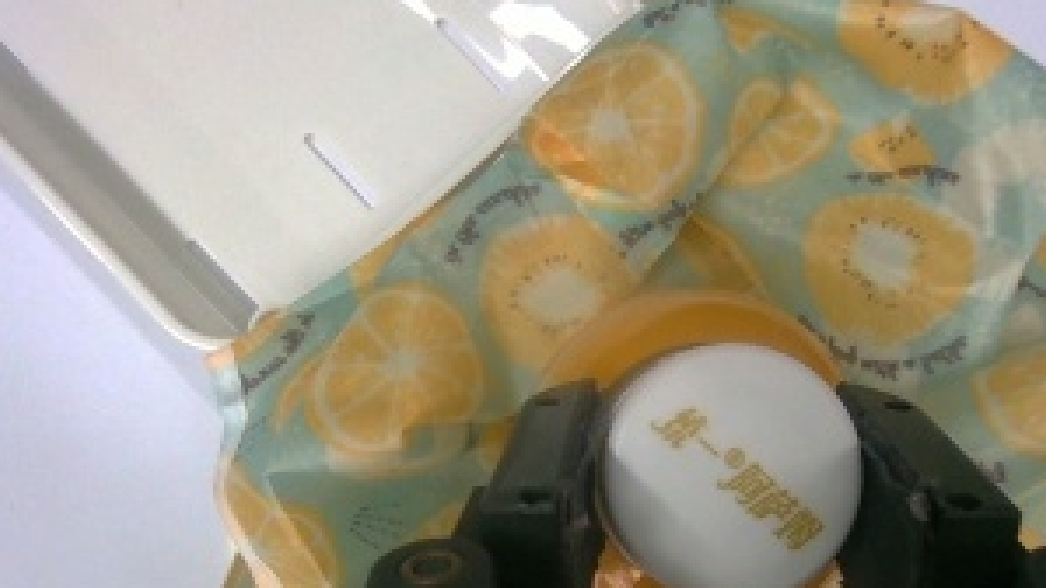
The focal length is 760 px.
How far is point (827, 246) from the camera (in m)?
0.22
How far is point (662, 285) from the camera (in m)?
0.24
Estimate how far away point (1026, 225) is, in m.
0.20
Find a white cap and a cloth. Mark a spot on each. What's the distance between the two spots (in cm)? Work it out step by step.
White cap: at (729, 470), depth ~ 9.1 cm
Cloth: at (813, 152), depth ~ 23.0 cm
Offset across the image ~ 9.5 cm
Depth offset = 23.0 - 9.1 = 13.9 cm
Total distance = sqrt(offset across the image**2 + depth offset**2) = sqrt(9.5**2 + 13.9**2) = 16.8 cm
